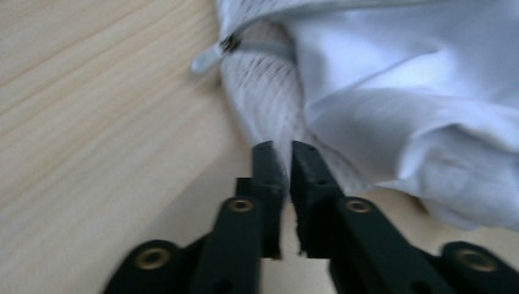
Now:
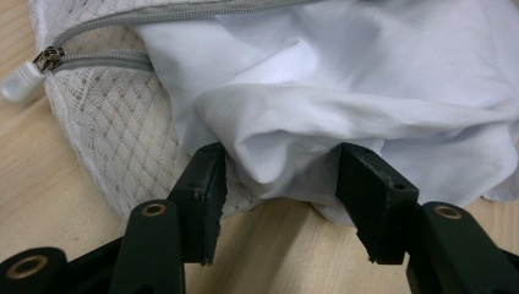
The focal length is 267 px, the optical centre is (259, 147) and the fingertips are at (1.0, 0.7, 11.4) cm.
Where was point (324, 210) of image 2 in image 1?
[438, 207]
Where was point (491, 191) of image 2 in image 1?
out of view
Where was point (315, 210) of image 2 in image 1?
[419, 204]
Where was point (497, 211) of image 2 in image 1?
out of view
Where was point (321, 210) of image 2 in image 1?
[430, 206]
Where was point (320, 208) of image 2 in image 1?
[429, 205]
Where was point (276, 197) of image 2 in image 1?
[387, 187]
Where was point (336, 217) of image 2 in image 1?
[447, 215]
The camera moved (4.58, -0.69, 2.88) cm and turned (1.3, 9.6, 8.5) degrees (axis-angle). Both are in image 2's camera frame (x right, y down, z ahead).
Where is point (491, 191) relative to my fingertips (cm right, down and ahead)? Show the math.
In image 1: out of view, so can't triangulate
Depth ≈ 15.1 cm
Right of the camera ≈ 13.3 cm
Down from the camera ≈ 2.5 cm
Offset = (right, down, depth) - fingertips = (13.3, 2.5, 15.1) - (1.0, 0.7, 11.4) = (12.3, 1.8, 3.7) cm
Between the fingers? no
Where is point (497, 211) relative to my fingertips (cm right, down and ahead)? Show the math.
In image 1: out of view, so can't triangulate
Depth ≈ 15.0 cm
Right of the camera = (x - centre x) · depth / focal length = (497 - 259) · 15.0 / 267 = 13.4 cm
Down from the camera = (y - centre y) · depth / focal length = (211 - 147) · 15.0 / 267 = 3.6 cm
Offset = (right, down, depth) - fingertips = (13.4, 3.6, 15.0) - (1.0, 0.7, 11.4) = (12.4, 2.9, 3.6) cm
Between the fingers? no
